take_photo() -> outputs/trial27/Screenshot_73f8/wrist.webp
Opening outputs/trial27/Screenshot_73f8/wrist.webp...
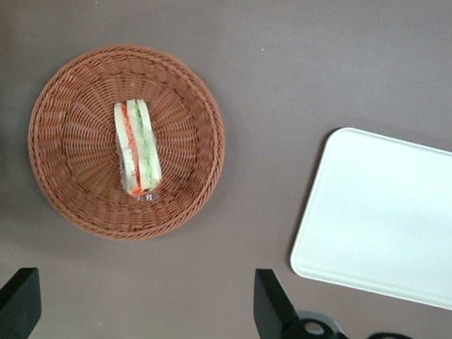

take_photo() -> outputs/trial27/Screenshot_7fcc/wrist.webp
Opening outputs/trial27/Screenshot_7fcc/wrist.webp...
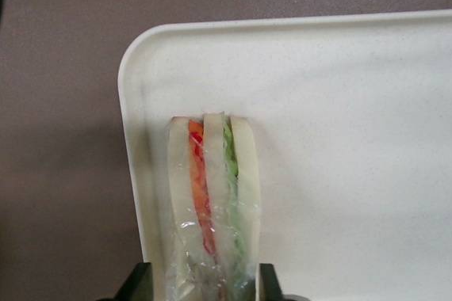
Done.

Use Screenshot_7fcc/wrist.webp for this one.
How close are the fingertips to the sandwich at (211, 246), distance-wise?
2.3 cm away.
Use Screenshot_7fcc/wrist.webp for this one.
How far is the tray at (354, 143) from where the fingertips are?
Looks like 12.4 cm.
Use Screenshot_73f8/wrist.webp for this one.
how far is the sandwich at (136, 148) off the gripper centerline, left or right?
4.2 cm left to line up with the sandwich at (136, 148).
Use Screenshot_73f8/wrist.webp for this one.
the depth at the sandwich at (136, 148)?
The sandwich at (136, 148) sits about 50.4 cm away.
